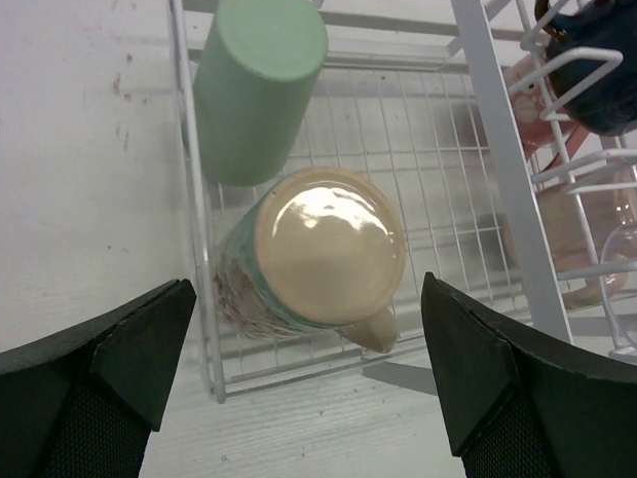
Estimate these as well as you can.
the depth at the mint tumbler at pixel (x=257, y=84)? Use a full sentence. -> The distance between the lens and the mint tumbler at pixel (x=257, y=84) is 8.1in.
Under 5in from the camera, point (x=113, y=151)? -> nope
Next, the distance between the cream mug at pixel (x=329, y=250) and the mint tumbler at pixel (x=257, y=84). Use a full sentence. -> A straight line from the cream mug at pixel (x=329, y=250) to the mint tumbler at pixel (x=257, y=84) would be 3.8in long.
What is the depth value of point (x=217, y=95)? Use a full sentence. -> Point (x=217, y=95) has a depth from the camera of 9.1in.
